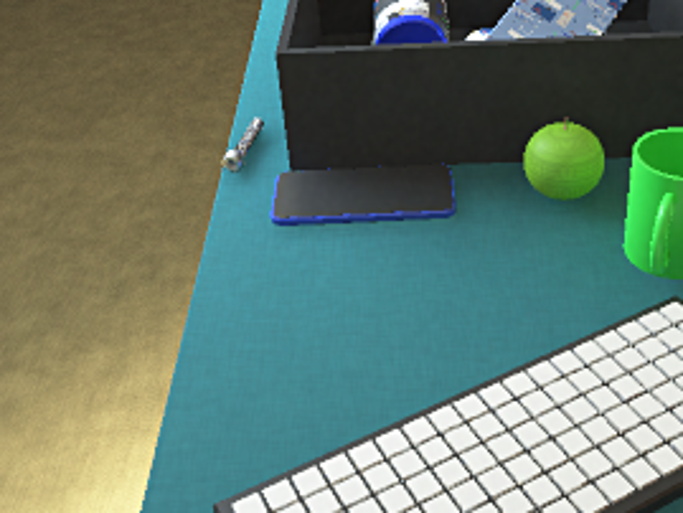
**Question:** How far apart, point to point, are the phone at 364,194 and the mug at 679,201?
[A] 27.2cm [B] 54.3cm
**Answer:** A

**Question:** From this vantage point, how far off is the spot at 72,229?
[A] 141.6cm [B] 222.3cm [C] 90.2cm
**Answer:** B

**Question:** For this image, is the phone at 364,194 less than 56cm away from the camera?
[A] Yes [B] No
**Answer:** B

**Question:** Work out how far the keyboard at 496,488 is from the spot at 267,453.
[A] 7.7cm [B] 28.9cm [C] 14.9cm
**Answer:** C

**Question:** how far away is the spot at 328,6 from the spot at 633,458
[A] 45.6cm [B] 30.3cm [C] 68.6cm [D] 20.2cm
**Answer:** C

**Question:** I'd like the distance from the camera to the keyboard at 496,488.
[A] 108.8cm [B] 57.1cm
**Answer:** B

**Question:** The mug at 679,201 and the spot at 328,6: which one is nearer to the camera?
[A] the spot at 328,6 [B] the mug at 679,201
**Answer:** B

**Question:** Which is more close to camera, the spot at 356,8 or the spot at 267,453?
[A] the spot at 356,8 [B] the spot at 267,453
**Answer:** B

